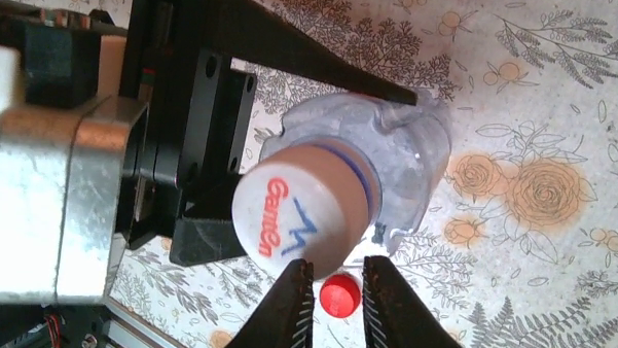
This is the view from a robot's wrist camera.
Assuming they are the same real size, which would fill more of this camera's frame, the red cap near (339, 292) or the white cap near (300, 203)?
the white cap
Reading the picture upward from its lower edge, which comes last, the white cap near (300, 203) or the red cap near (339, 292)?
the white cap
